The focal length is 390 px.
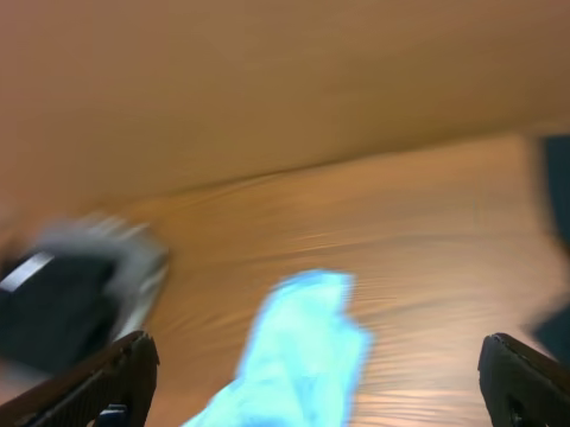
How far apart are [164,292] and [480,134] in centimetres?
61.5

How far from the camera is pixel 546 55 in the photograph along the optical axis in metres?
0.465

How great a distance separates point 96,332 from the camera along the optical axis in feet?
1.982

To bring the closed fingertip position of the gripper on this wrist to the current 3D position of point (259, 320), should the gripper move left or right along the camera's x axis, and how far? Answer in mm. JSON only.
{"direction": "left", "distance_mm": 47}

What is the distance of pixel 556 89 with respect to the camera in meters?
0.510

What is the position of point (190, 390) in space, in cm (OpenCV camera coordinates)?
(-14.5, 27.7, 61.3)

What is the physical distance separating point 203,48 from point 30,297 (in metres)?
0.476

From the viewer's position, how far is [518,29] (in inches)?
17.17

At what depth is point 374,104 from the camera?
57.3 centimetres

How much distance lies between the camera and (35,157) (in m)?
0.758

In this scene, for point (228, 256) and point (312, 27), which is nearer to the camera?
point (312, 27)

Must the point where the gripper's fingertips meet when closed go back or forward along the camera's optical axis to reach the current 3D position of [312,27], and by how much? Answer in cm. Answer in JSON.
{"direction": "forward", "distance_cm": 36.8}

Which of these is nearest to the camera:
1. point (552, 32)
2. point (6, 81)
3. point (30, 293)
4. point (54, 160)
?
point (552, 32)

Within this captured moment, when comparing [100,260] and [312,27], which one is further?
[100,260]

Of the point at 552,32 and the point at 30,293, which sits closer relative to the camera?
the point at 552,32

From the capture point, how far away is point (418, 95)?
0.549 metres

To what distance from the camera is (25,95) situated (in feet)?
1.989

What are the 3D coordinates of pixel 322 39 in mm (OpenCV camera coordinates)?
(48, -218, 477)

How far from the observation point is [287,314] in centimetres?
60.3

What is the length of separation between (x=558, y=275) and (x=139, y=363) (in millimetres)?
559

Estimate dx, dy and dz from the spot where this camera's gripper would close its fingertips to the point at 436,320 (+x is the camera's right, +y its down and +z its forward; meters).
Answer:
(0.202, 0.114, 0.422)

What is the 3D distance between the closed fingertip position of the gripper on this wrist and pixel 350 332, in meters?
0.489

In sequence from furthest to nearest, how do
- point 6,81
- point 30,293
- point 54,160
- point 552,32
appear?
point 54,160
point 30,293
point 6,81
point 552,32

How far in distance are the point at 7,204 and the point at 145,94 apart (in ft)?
1.966

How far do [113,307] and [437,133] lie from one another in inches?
23.13

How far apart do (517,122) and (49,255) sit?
0.784 metres

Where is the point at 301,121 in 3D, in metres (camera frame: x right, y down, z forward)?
(0.027, -0.147, 0.617)
